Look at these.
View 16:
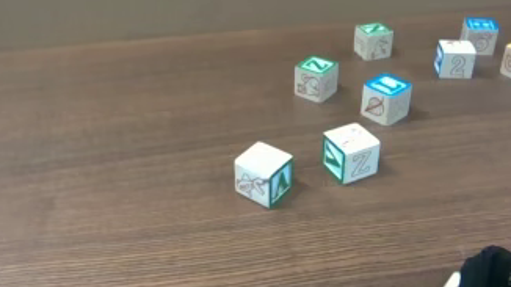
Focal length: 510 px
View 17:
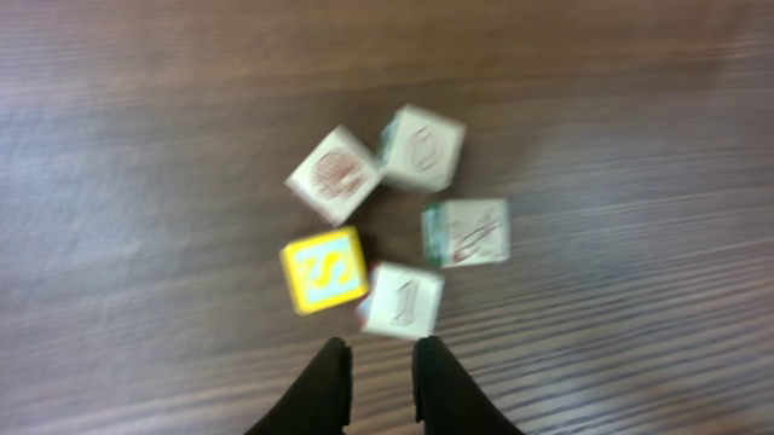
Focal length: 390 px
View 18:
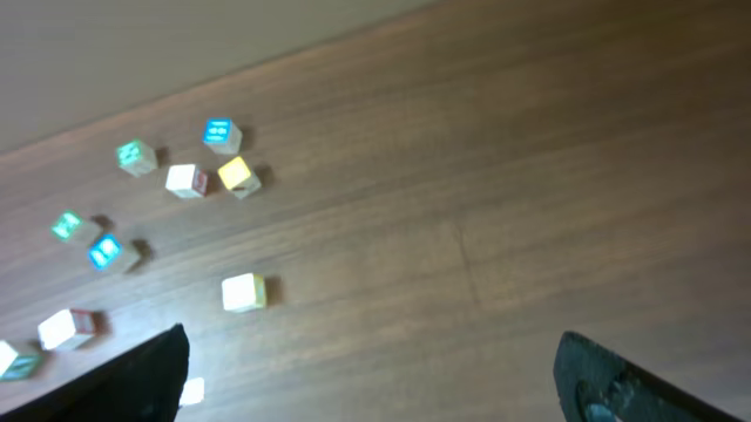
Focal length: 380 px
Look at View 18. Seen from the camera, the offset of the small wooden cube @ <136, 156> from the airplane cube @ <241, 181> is 14 cm to the left, 3 cm up and 4 cm forward.
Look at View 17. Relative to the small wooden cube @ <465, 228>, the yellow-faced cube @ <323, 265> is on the left in the image.
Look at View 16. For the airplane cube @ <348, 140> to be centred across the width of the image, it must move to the left.
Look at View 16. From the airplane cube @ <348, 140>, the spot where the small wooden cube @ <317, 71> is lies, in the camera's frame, 1 cm to the left, 5 cm up and 10 cm forward.
